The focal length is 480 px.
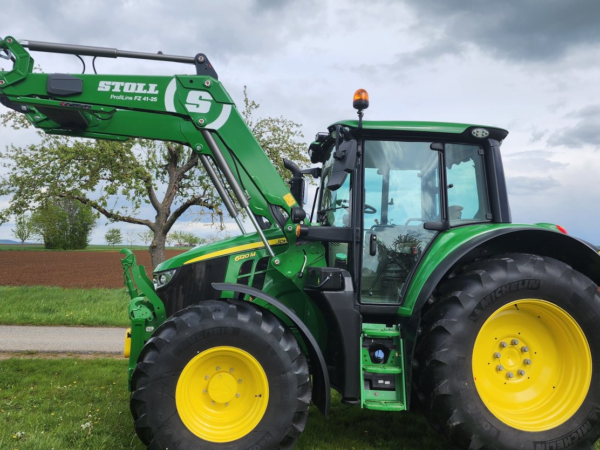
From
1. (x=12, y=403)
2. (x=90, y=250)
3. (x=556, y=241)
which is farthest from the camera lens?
(x=90, y=250)

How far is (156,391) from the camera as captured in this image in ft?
11.3

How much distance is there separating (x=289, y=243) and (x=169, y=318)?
4.08 ft

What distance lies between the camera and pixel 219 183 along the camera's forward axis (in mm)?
4393

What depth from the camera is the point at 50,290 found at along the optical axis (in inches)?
572

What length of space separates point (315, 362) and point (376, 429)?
121cm

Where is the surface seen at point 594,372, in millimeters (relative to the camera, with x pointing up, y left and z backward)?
(-1166, -2334, -3852)

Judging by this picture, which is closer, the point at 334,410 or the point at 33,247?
the point at 334,410

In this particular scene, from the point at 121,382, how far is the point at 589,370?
5.08m

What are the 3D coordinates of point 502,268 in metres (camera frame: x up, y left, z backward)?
(-0.34, -1.60, -3.84)

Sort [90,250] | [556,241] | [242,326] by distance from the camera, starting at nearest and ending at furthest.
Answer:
1. [242,326]
2. [556,241]
3. [90,250]

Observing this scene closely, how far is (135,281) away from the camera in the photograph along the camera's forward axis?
15.2 feet

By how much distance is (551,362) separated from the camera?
13.2 ft

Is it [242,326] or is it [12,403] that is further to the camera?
[12,403]

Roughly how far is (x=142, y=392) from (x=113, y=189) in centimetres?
1287

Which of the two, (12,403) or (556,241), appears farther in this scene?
(12,403)

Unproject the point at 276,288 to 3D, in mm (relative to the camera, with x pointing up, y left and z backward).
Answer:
(-574, 212, -4345)

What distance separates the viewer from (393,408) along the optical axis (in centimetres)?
370

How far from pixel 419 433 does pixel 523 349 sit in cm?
124

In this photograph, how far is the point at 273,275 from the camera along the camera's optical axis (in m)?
4.35

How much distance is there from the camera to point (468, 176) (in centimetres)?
444

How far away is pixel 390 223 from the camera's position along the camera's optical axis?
4.25m

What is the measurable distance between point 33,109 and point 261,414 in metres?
3.23
